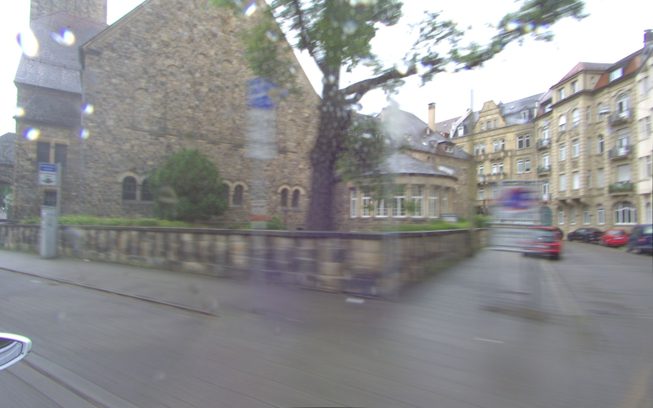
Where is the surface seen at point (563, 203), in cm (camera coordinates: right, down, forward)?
(3006, -78, 4253)

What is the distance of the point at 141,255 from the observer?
9628 millimetres

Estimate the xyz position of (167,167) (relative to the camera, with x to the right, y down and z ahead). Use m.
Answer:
(-9.40, -2.43, 19.67)

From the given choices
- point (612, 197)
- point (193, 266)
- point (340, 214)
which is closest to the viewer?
point (193, 266)

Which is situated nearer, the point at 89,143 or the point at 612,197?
the point at 89,143

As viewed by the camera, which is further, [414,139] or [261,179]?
[414,139]

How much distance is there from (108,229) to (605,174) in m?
46.5

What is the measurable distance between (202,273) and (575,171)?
4599cm

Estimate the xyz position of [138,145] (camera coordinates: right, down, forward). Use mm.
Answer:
(-11599, -3828, 20578)

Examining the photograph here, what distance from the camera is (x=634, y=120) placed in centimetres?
3367

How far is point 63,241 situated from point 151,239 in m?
5.44

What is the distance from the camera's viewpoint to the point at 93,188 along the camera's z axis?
19.2 metres

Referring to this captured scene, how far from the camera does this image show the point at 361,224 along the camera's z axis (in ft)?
91.5

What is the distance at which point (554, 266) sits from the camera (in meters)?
13.9

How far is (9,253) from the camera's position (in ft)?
41.7

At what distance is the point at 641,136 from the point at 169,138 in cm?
4096

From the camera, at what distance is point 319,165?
11.6 metres

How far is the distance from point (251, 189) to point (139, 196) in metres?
7.26

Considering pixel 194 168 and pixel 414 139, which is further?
pixel 414 139

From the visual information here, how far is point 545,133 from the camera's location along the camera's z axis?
156 feet

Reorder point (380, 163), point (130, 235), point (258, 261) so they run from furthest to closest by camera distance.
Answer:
1. point (380, 163)
2. point (130, 235)
3. point (258, 261)

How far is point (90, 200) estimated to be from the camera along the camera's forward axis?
754 inches

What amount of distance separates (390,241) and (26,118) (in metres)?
23.4
